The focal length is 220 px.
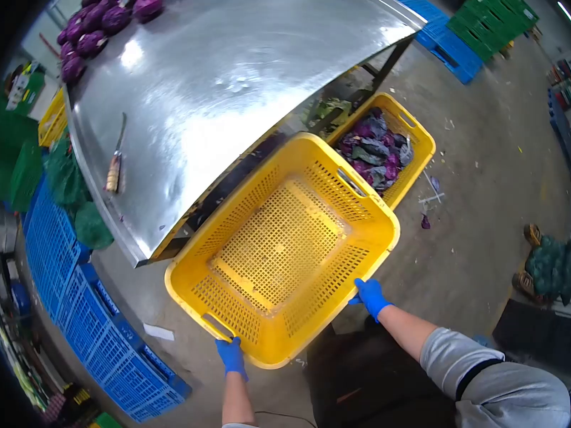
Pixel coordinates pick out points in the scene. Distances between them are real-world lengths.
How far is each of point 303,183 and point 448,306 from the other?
1.618m

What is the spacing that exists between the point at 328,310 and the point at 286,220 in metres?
0.395

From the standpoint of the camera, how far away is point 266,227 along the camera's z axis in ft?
2.809

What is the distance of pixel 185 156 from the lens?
0.407 meters

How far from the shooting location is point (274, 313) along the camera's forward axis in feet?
2.757

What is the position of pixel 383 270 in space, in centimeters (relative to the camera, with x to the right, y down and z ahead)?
(63.2, 37.2, 130.3)

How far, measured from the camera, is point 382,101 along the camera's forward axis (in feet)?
3.418

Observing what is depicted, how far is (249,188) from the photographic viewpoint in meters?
0.606

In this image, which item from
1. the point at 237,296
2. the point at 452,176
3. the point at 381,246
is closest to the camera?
the point at 381,246

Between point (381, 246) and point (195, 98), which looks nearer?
point (195, 98)

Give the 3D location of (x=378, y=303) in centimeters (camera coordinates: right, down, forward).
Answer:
(21.9, 21.7, 46.6)

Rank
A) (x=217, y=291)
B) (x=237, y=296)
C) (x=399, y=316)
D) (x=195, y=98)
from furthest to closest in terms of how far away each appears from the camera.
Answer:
(x=237, y=296) > (x=217, y=291) > (x=195, y=98) > (x=399, y=316)

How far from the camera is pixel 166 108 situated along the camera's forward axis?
1.378ft

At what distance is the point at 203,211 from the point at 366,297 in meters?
0.638

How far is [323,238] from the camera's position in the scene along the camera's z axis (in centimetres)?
87.7

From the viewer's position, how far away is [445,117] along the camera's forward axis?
1459mm

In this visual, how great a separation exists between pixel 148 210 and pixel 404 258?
144.8 centimetres

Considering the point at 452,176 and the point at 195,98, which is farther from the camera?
the point at 452,176

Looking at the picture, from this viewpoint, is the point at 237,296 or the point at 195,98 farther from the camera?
the point at 237,296

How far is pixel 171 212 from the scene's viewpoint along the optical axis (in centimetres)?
40.1

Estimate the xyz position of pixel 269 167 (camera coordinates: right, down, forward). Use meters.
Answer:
(-0.046, -0.134, 0.629)

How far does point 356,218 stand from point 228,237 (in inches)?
19.31

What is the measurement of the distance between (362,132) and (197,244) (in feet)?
3.518
